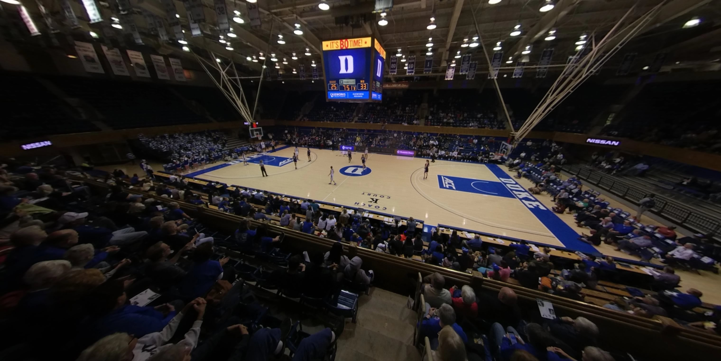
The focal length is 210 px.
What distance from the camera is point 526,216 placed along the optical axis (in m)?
12.2

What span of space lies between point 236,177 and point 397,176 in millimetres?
13527

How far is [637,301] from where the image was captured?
5258mm

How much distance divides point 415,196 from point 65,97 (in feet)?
103

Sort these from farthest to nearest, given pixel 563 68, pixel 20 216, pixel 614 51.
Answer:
pixel 563 68 → pixel 614 51 → pixel 20 216

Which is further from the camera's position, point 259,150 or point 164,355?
point 259,150

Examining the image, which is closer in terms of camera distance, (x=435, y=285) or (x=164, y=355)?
(x=164, y=355)

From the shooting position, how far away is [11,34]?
16219 mm

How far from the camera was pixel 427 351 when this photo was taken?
2.53 meters

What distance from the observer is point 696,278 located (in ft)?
24.5

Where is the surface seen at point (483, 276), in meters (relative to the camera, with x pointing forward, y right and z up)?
(5.52, 3.21, -2.49)

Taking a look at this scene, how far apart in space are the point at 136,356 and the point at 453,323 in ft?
12.1

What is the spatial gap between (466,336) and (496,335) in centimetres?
51

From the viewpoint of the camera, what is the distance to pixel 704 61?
1675 cm

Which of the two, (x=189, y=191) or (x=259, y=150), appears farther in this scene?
(x=259, y=150)

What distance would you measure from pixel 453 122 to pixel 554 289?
1062 inches

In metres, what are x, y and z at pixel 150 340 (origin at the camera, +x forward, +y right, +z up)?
(2.27, -2.25, -1.70)

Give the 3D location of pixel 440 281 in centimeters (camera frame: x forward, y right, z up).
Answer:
(359, 135, -170)

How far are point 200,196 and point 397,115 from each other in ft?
89.4

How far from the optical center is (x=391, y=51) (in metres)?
20.9

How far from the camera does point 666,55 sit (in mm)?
14883

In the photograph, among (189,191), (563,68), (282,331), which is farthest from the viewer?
(563,68)

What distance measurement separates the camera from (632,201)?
13305mm
